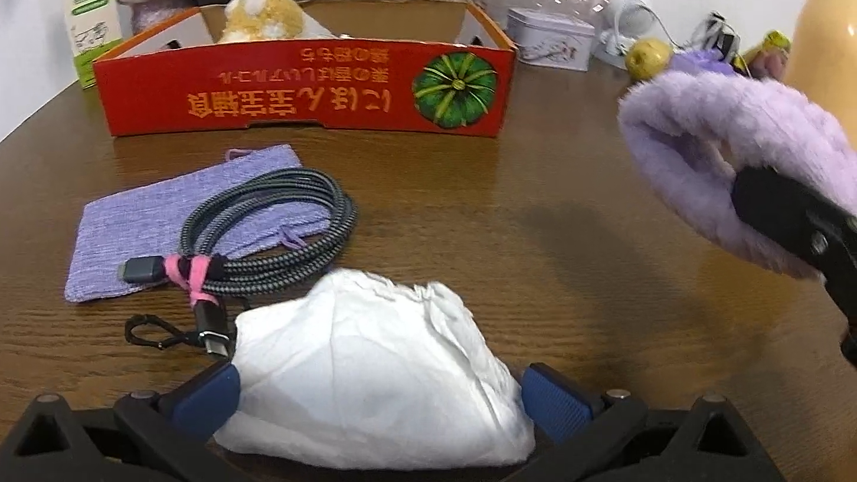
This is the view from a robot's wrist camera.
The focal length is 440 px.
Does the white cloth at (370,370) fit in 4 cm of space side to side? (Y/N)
N
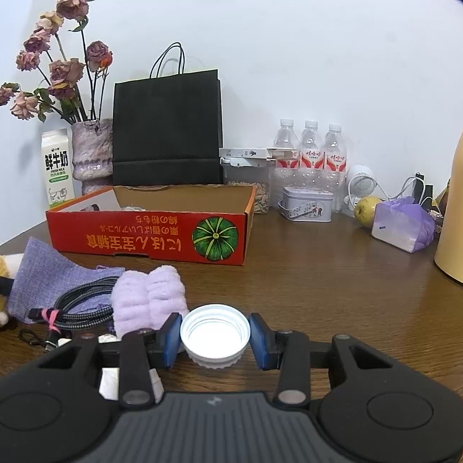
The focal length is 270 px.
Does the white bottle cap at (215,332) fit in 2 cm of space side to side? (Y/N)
N
